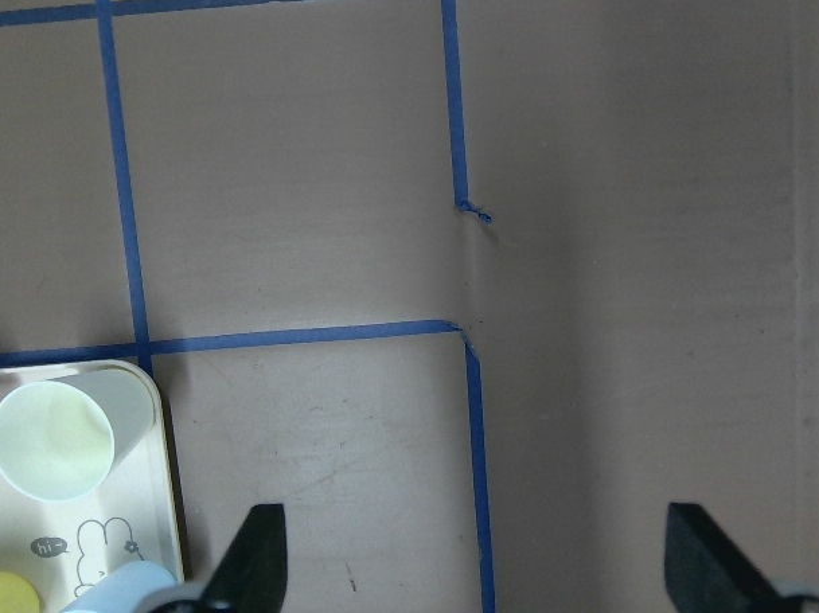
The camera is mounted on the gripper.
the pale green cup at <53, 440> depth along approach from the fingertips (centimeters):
26
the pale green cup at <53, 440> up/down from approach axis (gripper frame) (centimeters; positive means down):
8
